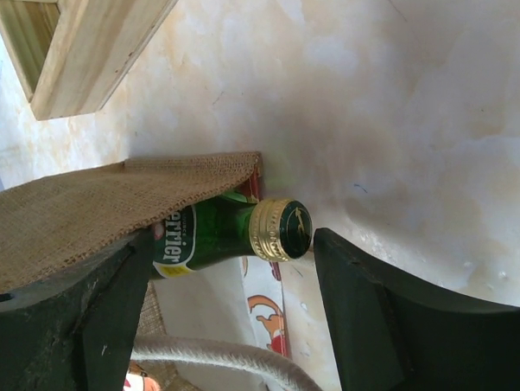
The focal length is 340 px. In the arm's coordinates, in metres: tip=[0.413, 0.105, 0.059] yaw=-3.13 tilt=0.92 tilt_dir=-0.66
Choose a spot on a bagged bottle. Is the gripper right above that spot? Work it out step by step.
Bagged bottle: pixel (218, 235)
Going straight down, the gripper lands at: (245, 227)
Error right in the image ≈ -0.014 m
Error up in the image ≈ -0.009 m
Image right, in the arm's axes = (cos(yaw), sin(yaw)) = (cos(-3.13), sin(-3.13)) = (-1.000, -0.012)
Image up, in the arm's axes = (-sin(yaw), cos(yaw)) = (0.012, -1.000)
Move = error right * image right + error up * image up = -0.014 * (-1.000, -0.012) + (-0.009) * (0.012, -1.000) = (0.014, 0.009) m
Goal = tip + move = (0.413, 0.105) + (0.014, 0.009) = (0.427, 0.114) m
Length of the move = sqrt(0.014^2 + 0.009^2) = 0.017 m
Lined up (within 0.02 m)? 0.017 < 0.02, so yes
